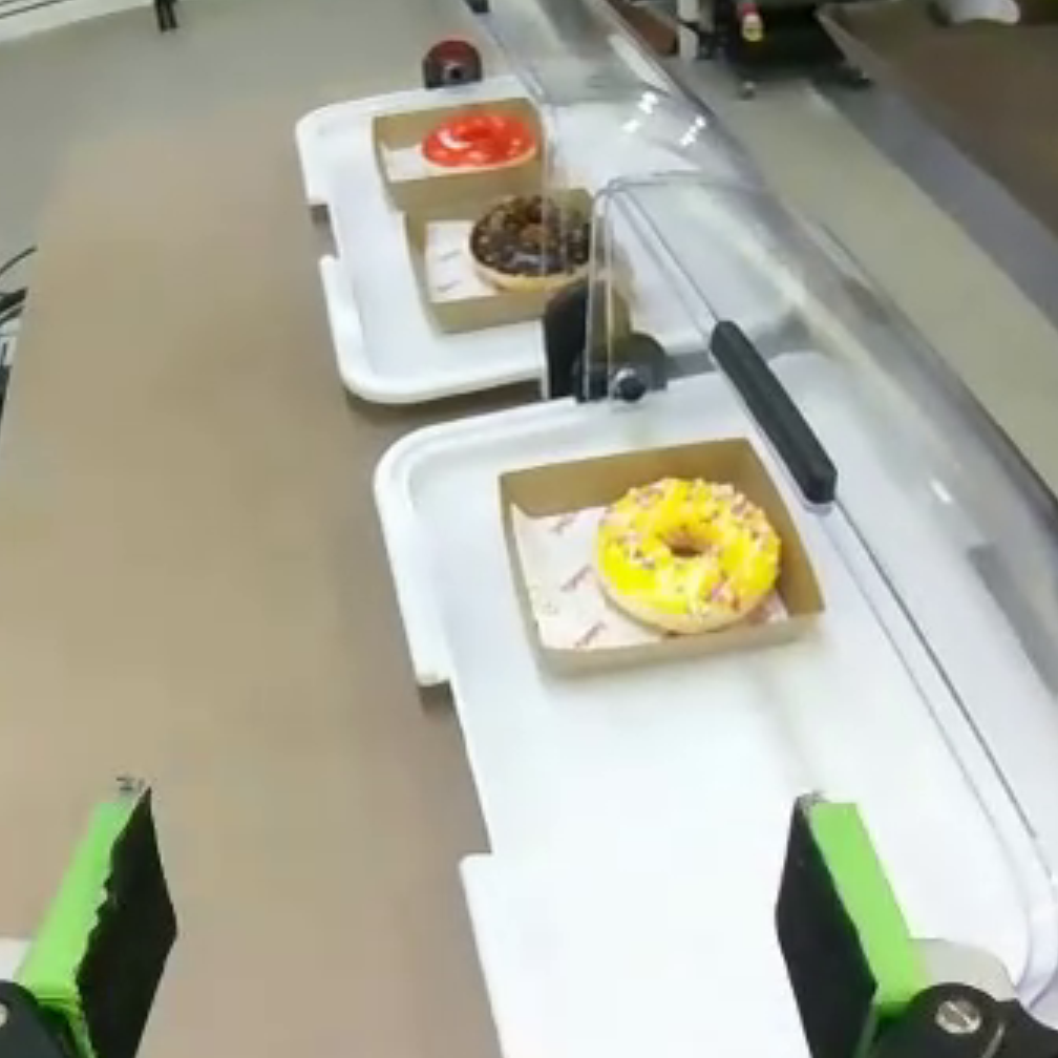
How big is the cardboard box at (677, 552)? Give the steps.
Real span: about 14.9 cm
Opposite edges: (513, 577), (796, 535)
Span in the image = sqrt((796 - 513)^2 + (577 - 535)^2) = 286 px
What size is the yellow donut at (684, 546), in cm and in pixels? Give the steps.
Real span: about 9.2 cm
Opposite edges: (596, 555), (779, 555)
Span in the image = 779 - 596 = 183 px
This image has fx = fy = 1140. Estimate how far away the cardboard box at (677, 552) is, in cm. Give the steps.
Depth = focal length * real span / span in the image = 1140 * 14.9 / 286 = 59.4 cm
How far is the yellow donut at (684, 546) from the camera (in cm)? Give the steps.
Depth = focal length * real span / span in the image = 1140 * 9.2 / 183 = 57.3 cm
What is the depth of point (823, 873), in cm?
12.8
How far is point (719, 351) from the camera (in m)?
0.414
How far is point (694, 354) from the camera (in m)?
0.695
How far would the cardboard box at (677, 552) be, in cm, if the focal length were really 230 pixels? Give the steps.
Depth = focal length * real span / span in the image = 230 * 14.9 / 286 = 12.0 cm
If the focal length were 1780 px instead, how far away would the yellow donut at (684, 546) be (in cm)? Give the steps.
Depth = focal length * real span / span in the image = 1780 * 9.2 / 183 = 89.5 cm
